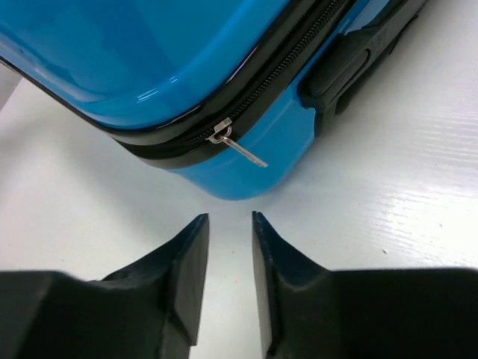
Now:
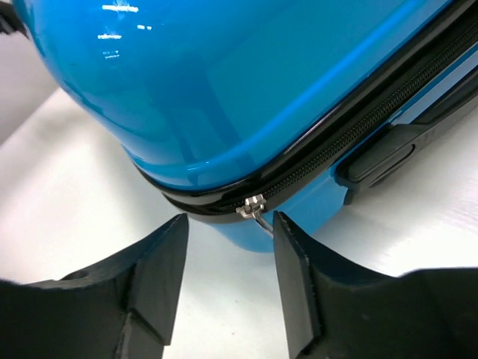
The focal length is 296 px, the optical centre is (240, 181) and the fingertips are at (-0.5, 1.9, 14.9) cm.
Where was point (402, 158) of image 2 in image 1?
[361, 66]
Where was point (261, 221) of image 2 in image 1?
[235, 145]
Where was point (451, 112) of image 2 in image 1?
[397, 10]
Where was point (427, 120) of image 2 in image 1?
[377, 22]
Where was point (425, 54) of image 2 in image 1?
out of view
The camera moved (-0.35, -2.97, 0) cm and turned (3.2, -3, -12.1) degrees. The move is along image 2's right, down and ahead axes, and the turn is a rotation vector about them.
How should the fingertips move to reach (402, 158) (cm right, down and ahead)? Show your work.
Match in image 1: (361, 66)
Lens distortion: small
Corrected for the turn = (361, 66) rotated by (-3.2, 3, 12.1) degrees = (397, 111)
Shift in y = 111 - 158 = -47 px
Pixels from centre = 111 - 181 = -70 px
Depth = (focal length * move down - pixels from centre * move ahead) / shift = (296 * (-2.97) - (-70) * 0) / (-47) = (-879.12 - 0) / (-47) = -879.12 / (-47) = 18.7 cm
Right of the camera ~ 10.4 cm
Down from the camera ~ -1.5 cm
From the fingertips = (right, down, depth) - fingertips = (10.4, -1.5, 18.7) - (-0.5, 1.9, 14.9) = (10.9, -3.4, 3.8) cm
Is that point where the fingertips would close? no
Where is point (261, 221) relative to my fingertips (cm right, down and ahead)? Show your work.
Match in image 1: (235, 145)
Lens distortion: small
Corrected for the turn = (235, 145) rotated by (-3.2, 3, 12.1) degrees = (256, 163)
Shift in y = 163 - 221 = -58 px
Pixels from centre = 163 - 181 = -18 px
Depth = (focal length * move down - pixels from centre * move ahead) / shift = (296 * (-2.97) - (-18) * 0) / (-58) = (-879.12 - 0) / (-58) = -879.12 / (-58) = 15.2 cm
Right of the camera = (x - centre x) * depth / focal length = (261 - 240) * 15.2 / 296 = 1.1 cm
Down from the camera = (y - centre y) * depth / focal length = (221 - 181) * 15.2 / 296 = 2.1 cm
From the fingertips = (right, down, depth) - fingertips = (1.1, 2.1, 15.2) - (-0.5, 1.9, 14.9) = (1.6, 0.2, 0.3) cm
Is that point where the fingertips would close? yes
